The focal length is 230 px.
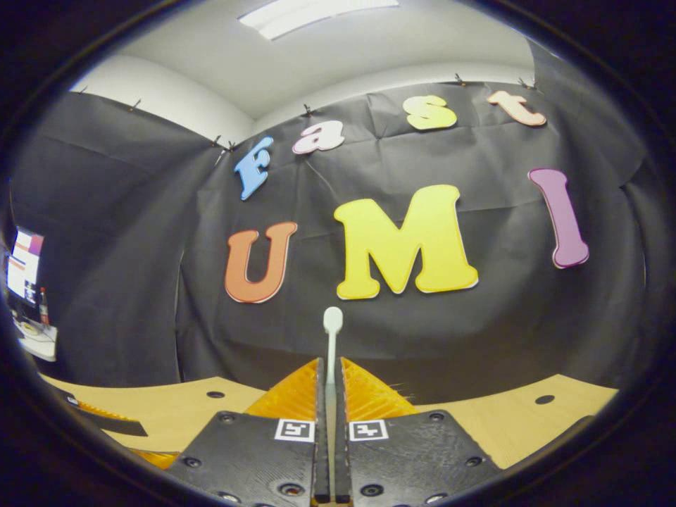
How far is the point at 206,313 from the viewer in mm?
784

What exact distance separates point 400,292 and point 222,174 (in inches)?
45.28

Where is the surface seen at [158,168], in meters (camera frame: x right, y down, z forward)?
(-0.924, -0.513, 0.815)

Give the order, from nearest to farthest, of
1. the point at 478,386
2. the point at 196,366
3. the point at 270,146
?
the point at 478,386, the point at 196,366, the point at 270,146

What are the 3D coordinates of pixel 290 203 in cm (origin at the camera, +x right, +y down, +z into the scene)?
(-17.6, -21.4, 81.4)

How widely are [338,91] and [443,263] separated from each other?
1.849 metres

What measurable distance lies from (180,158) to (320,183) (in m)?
0.887

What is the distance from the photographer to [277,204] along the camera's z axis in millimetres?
843

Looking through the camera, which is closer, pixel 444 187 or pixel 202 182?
pixel 444 187

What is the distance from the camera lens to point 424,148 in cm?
64.3

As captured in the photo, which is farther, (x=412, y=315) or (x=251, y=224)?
(x=251, y=224)

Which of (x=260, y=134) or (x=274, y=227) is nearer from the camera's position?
(x=274, y=227)

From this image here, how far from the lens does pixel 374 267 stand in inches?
23.71

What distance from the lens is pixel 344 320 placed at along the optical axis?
22.91 inches

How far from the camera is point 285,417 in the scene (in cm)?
6.9

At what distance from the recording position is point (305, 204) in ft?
2.558

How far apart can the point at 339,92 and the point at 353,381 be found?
2.088m

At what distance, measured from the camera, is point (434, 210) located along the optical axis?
1.844ft

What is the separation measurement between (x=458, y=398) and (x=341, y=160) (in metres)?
0.925

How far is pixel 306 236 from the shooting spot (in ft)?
2.410

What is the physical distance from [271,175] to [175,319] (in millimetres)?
869

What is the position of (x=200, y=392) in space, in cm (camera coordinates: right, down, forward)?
(-45.7, 52.4, 50.8)

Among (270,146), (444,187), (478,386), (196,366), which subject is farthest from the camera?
(270,146)
